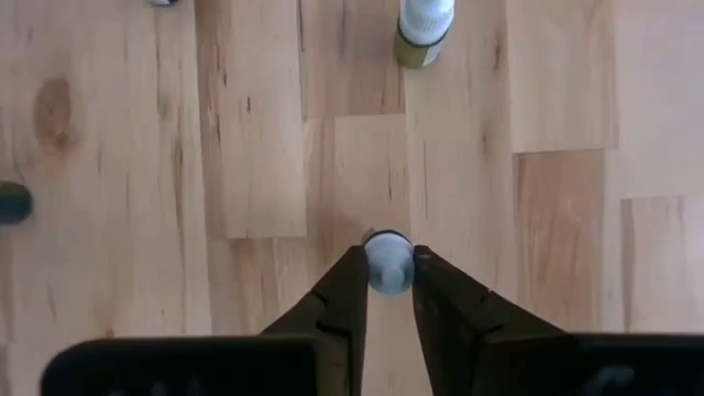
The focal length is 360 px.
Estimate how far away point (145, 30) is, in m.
0.154
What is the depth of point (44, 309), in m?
0.156
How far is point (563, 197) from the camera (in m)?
0.148
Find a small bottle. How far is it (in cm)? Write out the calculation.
Location: (414, 37)
Endpoints: (397, 34), (446, 34)
Size in pixels = 446 - 397 = 49 px
Physical size: about 1.8 cm
Distance = focal length * physical size / size in pixels = 360 * 1.8 / 49 = 13.2 cm
